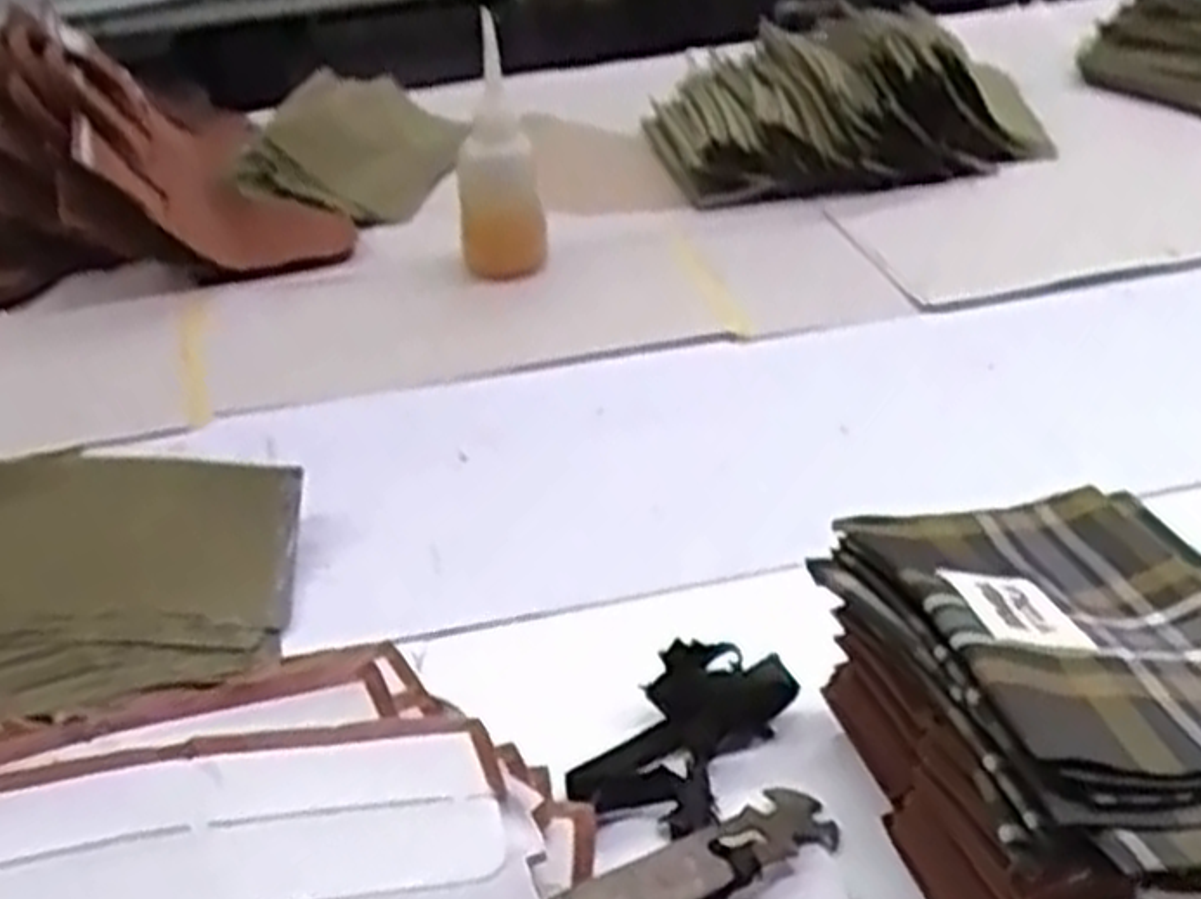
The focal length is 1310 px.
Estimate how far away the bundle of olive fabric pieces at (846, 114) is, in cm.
111.2
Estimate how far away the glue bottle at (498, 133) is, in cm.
92.4
